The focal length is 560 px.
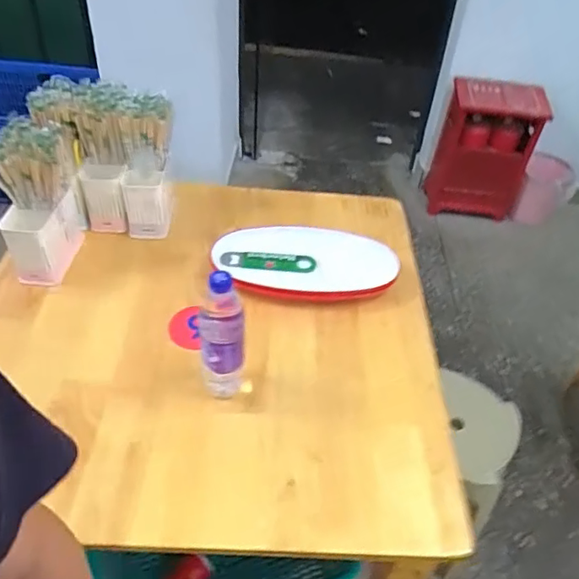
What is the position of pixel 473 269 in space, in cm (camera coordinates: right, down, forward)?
(73.3, -8.2, 220.3)

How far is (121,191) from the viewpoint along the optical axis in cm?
101.8

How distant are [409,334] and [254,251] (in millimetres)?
327

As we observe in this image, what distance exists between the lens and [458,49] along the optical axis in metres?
2.18

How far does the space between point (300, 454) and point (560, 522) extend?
1.07 metres

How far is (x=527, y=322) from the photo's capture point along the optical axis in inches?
79.64

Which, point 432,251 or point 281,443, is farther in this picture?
point 432,251

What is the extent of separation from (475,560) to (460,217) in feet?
4.67

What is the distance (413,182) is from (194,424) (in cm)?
186.7

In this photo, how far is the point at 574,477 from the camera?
1.63 metres

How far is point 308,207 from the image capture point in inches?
48.85

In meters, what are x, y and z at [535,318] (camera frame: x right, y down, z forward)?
(0.904, 0.104, 2.027)

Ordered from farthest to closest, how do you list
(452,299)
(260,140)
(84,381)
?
(260,140)
(452,299)
(84,381)

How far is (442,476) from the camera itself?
2.580ft

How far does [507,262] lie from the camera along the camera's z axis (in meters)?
2.23

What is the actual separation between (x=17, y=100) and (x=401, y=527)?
7.050ft

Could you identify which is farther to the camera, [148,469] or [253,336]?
[253,336]

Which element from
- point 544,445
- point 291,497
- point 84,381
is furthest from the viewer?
point 544,445

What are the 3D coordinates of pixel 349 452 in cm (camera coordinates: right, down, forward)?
(8.8, 23.5, 81.8)

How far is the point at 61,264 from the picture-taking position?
1.05m

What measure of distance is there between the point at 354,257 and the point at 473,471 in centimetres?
50.4

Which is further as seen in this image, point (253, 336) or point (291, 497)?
point (253, 336)

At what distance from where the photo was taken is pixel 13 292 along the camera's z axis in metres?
0.98
